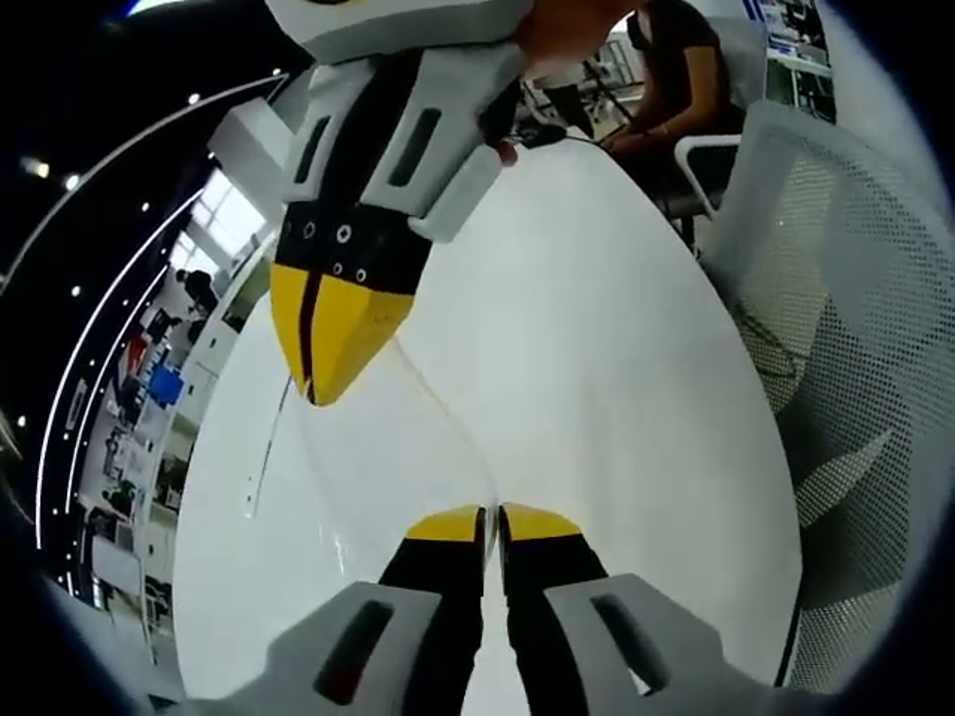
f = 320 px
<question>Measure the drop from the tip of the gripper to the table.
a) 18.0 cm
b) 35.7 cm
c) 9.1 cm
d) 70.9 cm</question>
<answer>c</answer>
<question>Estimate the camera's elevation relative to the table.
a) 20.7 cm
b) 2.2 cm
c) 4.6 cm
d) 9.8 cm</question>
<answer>a</answer>
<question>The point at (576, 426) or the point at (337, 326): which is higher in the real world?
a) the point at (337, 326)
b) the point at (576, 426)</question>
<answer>a</answer>
